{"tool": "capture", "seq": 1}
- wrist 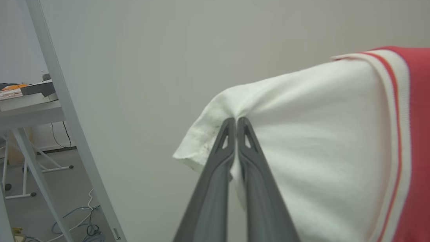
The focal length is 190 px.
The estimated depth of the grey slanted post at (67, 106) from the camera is 34.9 cm.
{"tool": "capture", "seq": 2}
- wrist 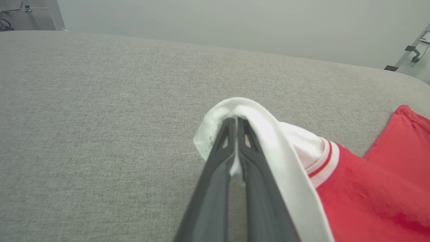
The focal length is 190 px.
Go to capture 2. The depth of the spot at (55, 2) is 50.3 cm.
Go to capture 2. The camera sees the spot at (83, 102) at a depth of 21.0 cm.
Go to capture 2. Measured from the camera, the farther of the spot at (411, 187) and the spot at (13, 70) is the spot at (13, 70).
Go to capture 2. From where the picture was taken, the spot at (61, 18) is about 53.4 cm away.
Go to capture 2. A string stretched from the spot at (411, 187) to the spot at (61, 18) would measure 81.2 cm.
